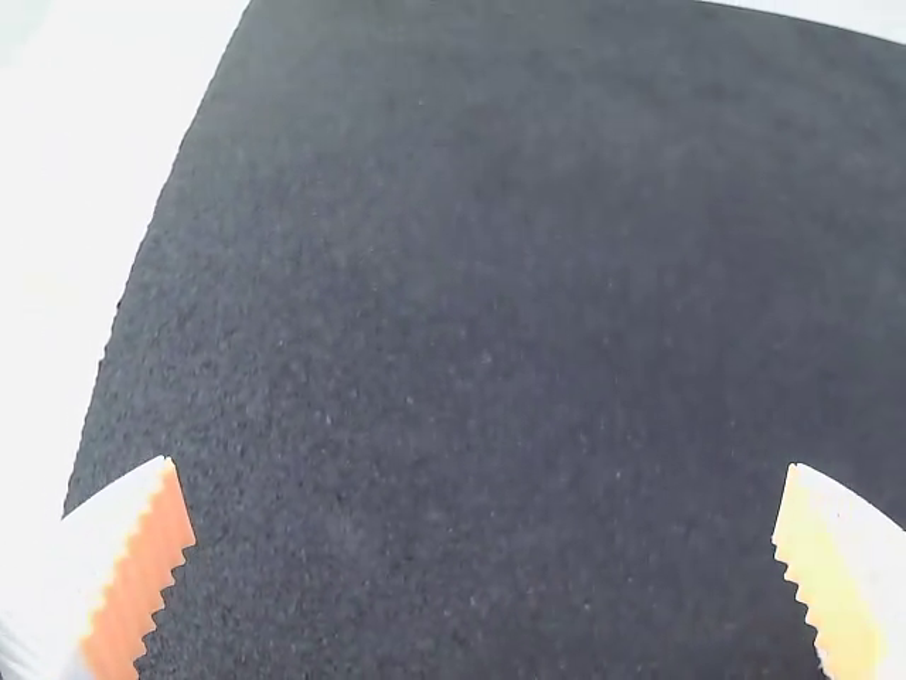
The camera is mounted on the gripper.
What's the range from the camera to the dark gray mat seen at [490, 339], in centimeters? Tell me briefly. Its depth is about 34.4 centimeters.
